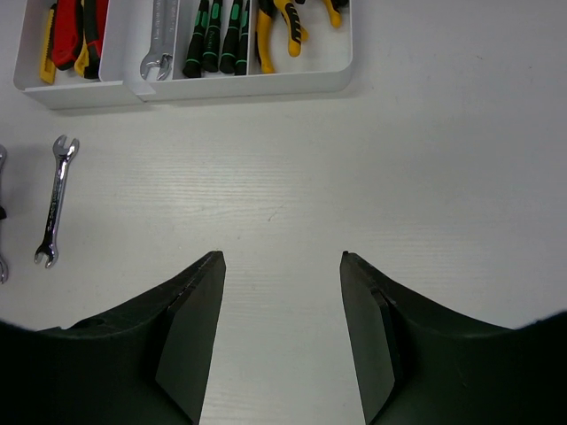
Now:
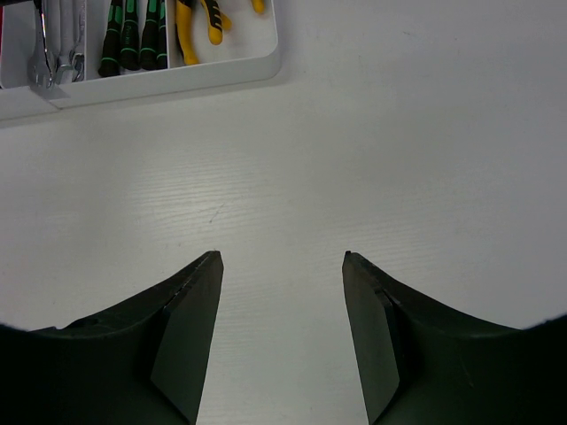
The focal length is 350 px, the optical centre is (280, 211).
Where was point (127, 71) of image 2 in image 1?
[207, 73]
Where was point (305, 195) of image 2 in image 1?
[360, 206]
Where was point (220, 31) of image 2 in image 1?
[299, 44]
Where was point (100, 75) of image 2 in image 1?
[184, 75]
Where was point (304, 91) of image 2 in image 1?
[370, 106]
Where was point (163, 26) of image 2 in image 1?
[245, 33]
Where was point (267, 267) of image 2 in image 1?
[317, 269]
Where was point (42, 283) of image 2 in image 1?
[114, 256]
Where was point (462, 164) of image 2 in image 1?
[520, 193]
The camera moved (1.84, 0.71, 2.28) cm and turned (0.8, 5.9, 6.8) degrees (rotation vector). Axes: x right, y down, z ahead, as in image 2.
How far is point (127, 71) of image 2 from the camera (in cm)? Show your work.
In image 1: (207, 73)
Lens distortion: small
Without the rotation = (207, 73) rotated by (-0.8, -5.9, -6.8) degrees = (153, 87)
Shift in x = 153 − 127 = 26 px
Pixels from centre = 153 − 280 = -127 px
Depth = (focal length × move right − pixels from centre × move ahead) ÷ shift = (350 × 1.84 − (-127) × 2.28) ÷ 26 = (644 − (-289.56)) ÷ 26 = 933.56 ÷ 26 = 35.9 cm
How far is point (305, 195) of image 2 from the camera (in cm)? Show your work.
In image 1: (360, 206)
Lens distortion: small
Without the rotation = (360, 206) rotated by (-0.8, -5.9, -6.8) degrees = (322, 204)
Shift in x = 322 − 305 = 17 px
Pixels from centre = 322 − 280 = 42 px
Depth = (focal length × move right − pixels from centre × move ahead) ÷ shift = (350 × 1.84 − 42 × 2.28) ÷ 17 = (644 − 95.76) ÷ 17 = 548.24 ÷ 17 = 32.2 cm
